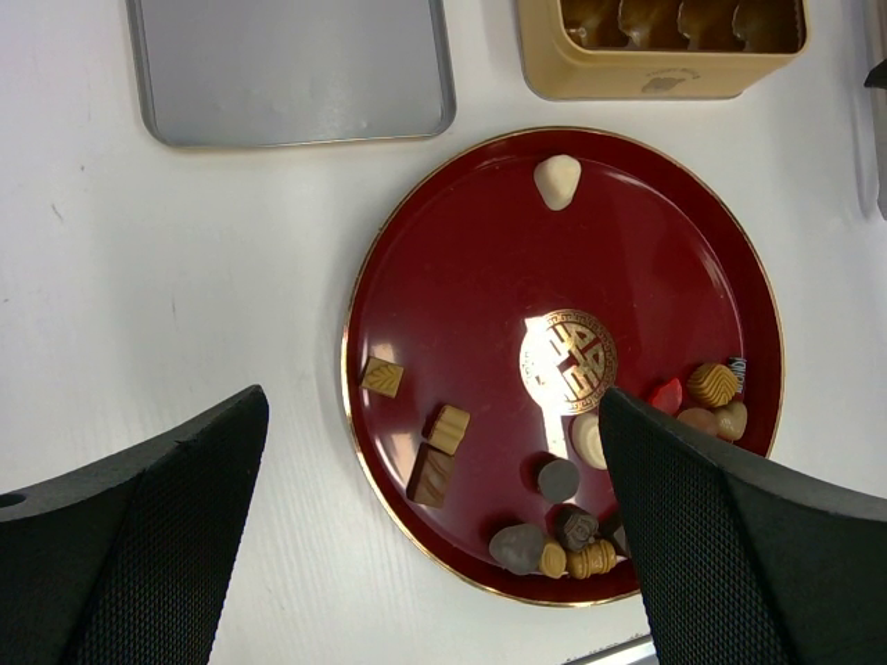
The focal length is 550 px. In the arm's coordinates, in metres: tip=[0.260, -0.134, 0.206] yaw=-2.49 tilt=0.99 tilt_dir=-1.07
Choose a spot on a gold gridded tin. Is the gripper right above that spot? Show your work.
Gold gridded tin: at (652, 76)
Spot straight below the gripper: (370, 394)
Gap right in the image ~ 0.178 m
Gap up in the image ~ 0.206 m
Image right, in the arm's axes = (cos(yaw), sin(yaw)) = (cos(-2.49), sin(-2.49)) = (-0.795, -0.606)
Image up, in the arm's axes = (-sin(yaw), cos(yaw)) = (0.606, -0.795)
Move = gap right * image right + gap up * image up = 0.178 * (-0.795, -0.606) + 0.206 * (0.606, -0.795) = (-0.017, -0.272) m
Target = tip + move = (0.260, -0.134) + (-0.017, -0.272) = (0.243, -0.406) m
Distance to move = sqrt((-0.017)**2 + (-0.272)**2) = 0.273 m
Lined up (within 0.02 m)? 0.273 >= 0.02, so no
